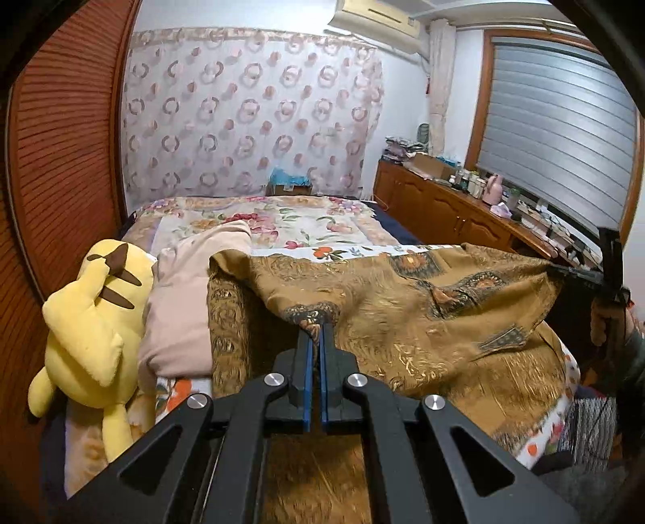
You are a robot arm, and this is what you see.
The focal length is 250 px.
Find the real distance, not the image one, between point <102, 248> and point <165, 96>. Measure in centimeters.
165.8 cm
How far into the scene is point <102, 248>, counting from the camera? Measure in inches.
15.2 in
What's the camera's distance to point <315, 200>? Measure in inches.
55.7 in
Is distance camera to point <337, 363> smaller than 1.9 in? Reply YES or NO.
NO
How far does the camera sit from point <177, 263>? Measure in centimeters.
31.4 cm
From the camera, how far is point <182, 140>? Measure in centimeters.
151.2 cm
